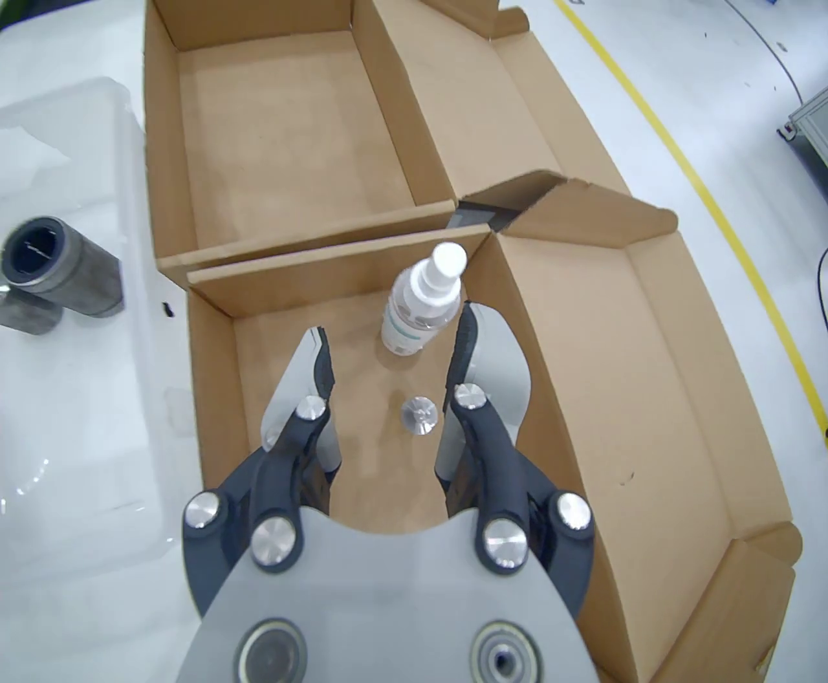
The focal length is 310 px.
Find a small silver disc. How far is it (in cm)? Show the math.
Position in the image: (420, 414)
Endpoints: (419, 396), (419, 435)
Apparent size = 435 − 396 = 39 px
Actual size ≈ 3.1 cm
Distance from the camera = focal length × actual size ÷ apparent size = 310 × 3.1 ÷ 39 = 24.6 cm
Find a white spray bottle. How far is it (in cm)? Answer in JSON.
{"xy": [423, 303], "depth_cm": 15.6}
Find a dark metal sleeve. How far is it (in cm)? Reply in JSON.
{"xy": [61, 267], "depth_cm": 18.6}
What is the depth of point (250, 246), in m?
0.21
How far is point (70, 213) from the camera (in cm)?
26.6
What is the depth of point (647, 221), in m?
0.29
